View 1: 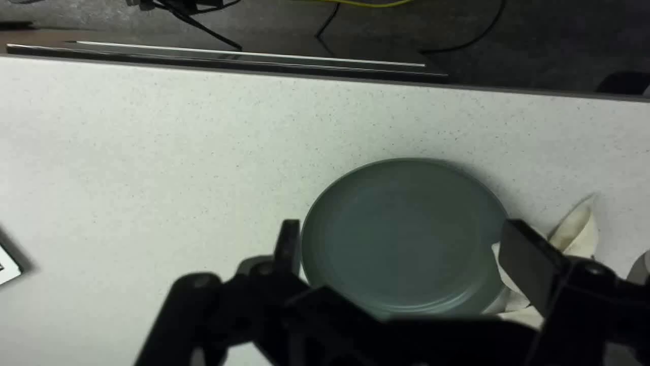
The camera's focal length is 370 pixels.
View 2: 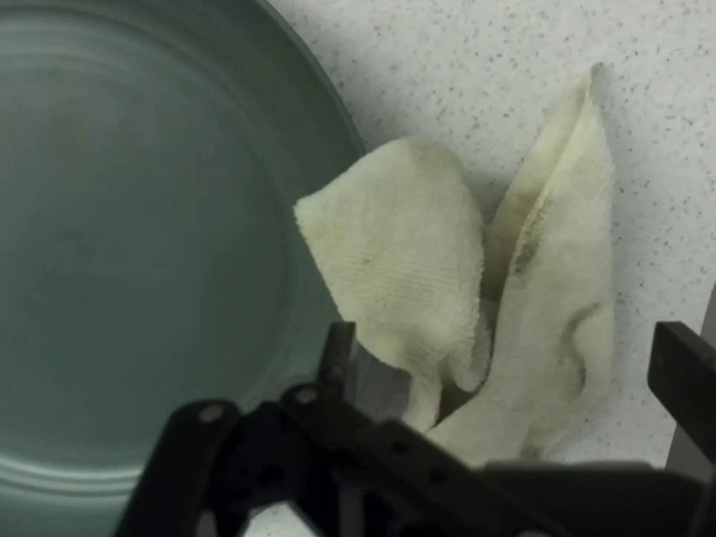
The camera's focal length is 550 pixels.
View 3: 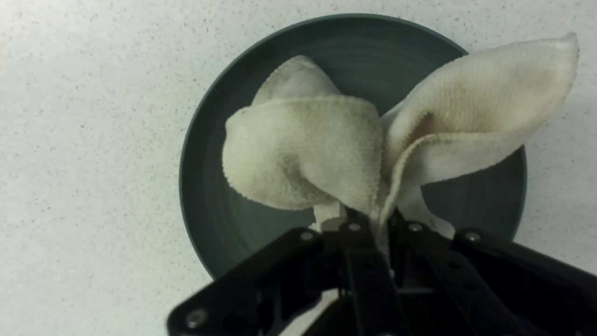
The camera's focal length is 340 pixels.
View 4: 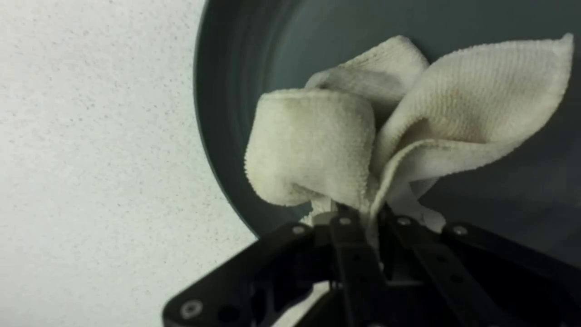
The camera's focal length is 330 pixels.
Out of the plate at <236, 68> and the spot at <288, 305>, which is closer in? the spot at <288, 305>
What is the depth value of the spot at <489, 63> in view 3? 132 millimetres
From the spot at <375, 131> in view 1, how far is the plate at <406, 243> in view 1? 150 millimetres
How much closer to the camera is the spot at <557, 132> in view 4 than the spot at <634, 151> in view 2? 41 millimetres
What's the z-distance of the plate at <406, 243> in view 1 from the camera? 473 millimetres
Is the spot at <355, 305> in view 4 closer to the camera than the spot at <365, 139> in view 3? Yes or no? yes
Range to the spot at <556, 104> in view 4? 135 millimetres
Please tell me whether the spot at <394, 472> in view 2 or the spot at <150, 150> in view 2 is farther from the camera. the spot at <150, 150> in view 2
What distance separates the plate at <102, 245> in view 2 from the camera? 227 millimetres
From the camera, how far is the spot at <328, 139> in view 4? 149 millimetres
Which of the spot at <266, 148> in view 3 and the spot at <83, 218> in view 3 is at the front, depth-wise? the spot at <266, 148> in view 3
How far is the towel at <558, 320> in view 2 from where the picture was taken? 210 millimetres
